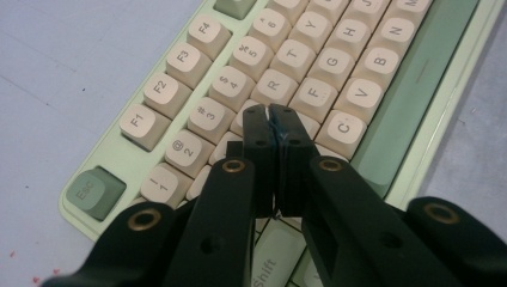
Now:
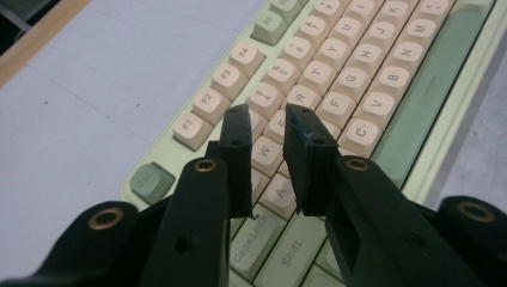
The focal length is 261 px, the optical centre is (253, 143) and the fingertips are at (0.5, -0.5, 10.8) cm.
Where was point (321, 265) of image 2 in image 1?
[297, 284]
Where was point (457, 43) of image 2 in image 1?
[452, 20]
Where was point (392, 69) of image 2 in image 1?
[379, 52]
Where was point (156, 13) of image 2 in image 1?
out of view
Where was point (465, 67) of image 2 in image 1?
[460, 47]
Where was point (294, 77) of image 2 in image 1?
[266, 59]
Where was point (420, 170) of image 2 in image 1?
[409, 167]
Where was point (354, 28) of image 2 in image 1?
out of view
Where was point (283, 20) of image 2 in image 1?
out of view
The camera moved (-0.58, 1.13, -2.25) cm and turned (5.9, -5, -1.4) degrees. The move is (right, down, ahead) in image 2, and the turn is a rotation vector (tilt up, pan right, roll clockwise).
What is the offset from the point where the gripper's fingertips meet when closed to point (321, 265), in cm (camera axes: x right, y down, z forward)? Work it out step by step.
Match in image 1: (297, 284)
Lens distortion: small
Without the rotation = (297, 284) rotated by (-5.9, 5, 1.4) degrees = (320, 326)
Shift in y = 326 − 265 = 61 px
Pixels from centre = 326 − 143 = 183 px
Depth = (focal length × move down − pixels from centre × move ahead) ÷ shift = (261 × 1.13 − 183 × (-2.25)) ÷ 61 = (294.93 − (-411.75)) ÷ 61 = 706.68 ÷ 61 = 11.6 cm
Right of the camera = (x − centre x) × depth ÷ focal length = (321 − 253) × 11.6 ÷ 261 = 3.0 cm
Down from the camera = (y − centre y) × depth ÷ focal length = (265 − 143) × 11.6 ÷ 261 = 5.4 cm
From the fingertips = (right, down, depth) − fingertips = (3.0, 5.4, 11.6) − (0.5, -0.5, 10.8) = (2.5, 5.9, 0.8) cm
Would closing now pinch that exact spot? no
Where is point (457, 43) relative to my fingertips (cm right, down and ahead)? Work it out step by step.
Match in image 1: (452, 20)
Lens distortion: small
Without the rotation = (452, 20) rotated by (-5.9, 5, 1.4) degrees = (484, 49)
Shift in x = 484 − 457 = 27 px
Pixels from centre = 484 − 253 = 231 px
Depth = (focal length × move right − pixels from centre × move ahead) ÷ shift = (261 × (-0.58) − 231 × (-2.25)) ÷ 27 = (-151.38 − (-519.75)) ÷ 27 = 368.37 ÷ 27 = 13.6 cm
Right of the camera = (x − centre x) × depth ÷ focal length = (457 − 253) × 13.6 ÷ 261 = 10.6 cm
Down from the camera = (y − centre y) × depth ÷ focal length = (43 − 143) × 13.6 ÷ 261 = -5.2 cm
From the fingertips = (right, down, depth) − fingertips = (10.6, -5.2, 13.6) − (0.5, -0.5, 10.8) = (10.1, -4.7, 2.8) cm
Would closing now pinch that exact spot? no
